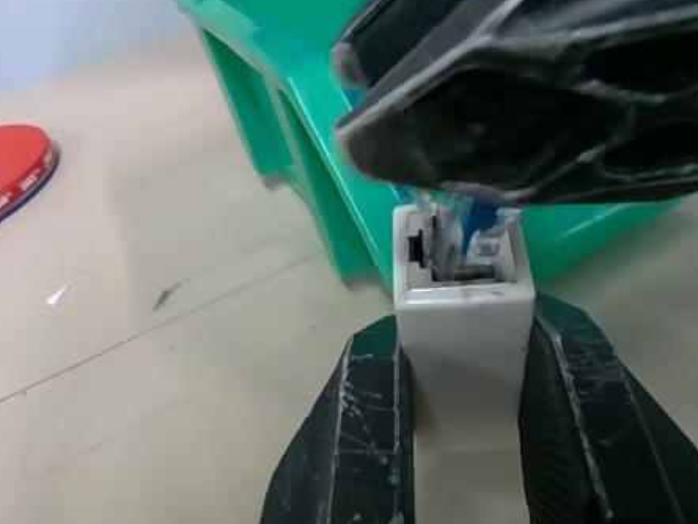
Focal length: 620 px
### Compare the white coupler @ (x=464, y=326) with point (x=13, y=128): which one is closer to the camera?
The white coupler @ (x=464, y=326).

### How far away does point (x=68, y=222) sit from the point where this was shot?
29.6 centimeters.

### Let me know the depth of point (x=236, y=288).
21.1 centimeters.

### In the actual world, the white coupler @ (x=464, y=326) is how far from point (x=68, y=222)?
26.1 centimeters.

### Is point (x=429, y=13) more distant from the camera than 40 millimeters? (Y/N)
Y.

